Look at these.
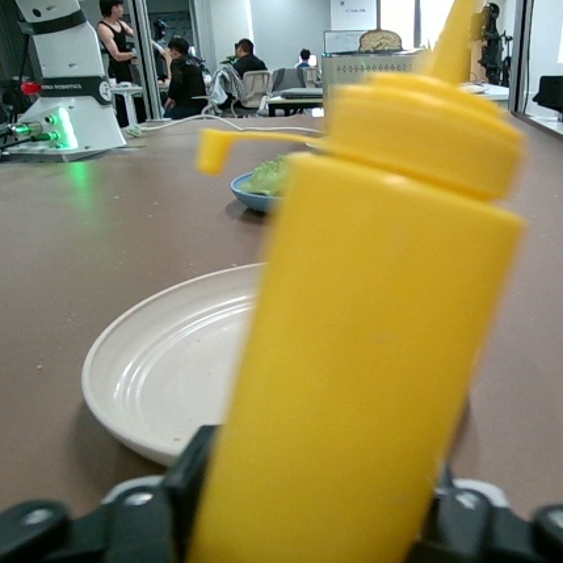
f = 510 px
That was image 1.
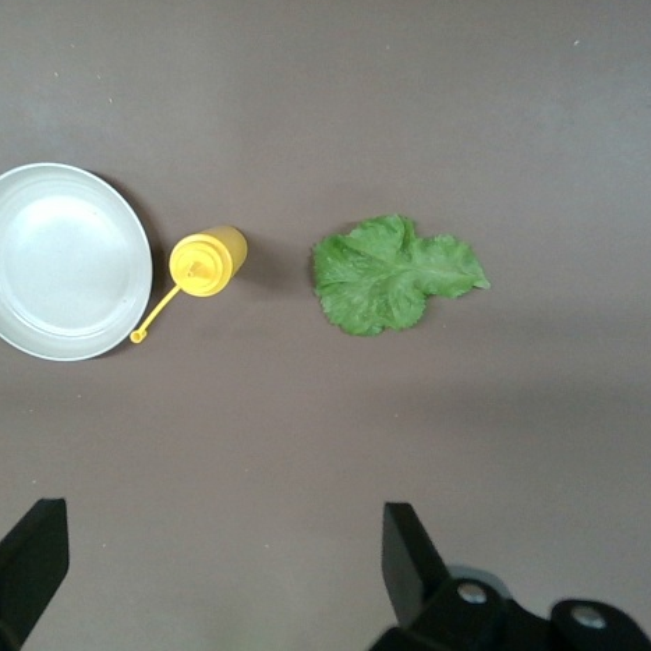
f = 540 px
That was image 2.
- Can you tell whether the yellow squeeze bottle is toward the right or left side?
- left
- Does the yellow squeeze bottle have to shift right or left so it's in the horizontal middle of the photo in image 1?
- left
